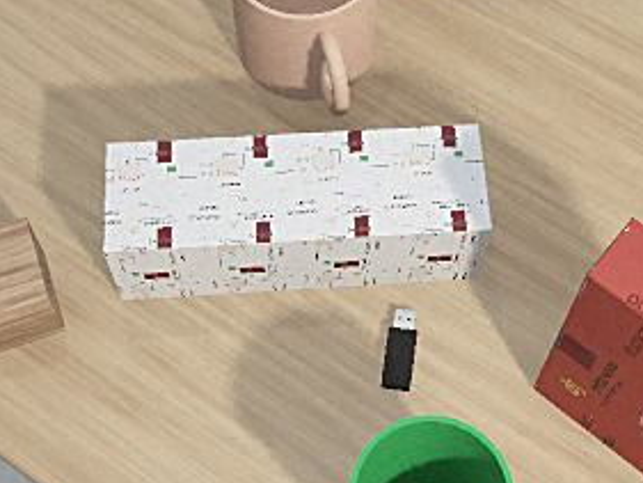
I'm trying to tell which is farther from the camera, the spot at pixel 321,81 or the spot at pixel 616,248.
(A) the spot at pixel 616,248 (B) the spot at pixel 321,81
(B) the spot at pixel 321,81
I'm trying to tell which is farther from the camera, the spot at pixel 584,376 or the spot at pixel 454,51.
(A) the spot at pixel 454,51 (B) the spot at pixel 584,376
(A) the spot at pixel 454,51
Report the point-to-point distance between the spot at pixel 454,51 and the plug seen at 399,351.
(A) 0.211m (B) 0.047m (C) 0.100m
(A) 0.211m
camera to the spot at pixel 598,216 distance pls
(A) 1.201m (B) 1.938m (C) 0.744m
(C) 0.744m
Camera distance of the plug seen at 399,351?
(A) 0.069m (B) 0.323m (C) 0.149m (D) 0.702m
(D) 0.702m
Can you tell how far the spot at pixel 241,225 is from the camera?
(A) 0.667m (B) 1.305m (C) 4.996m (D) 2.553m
(A) 0.667m
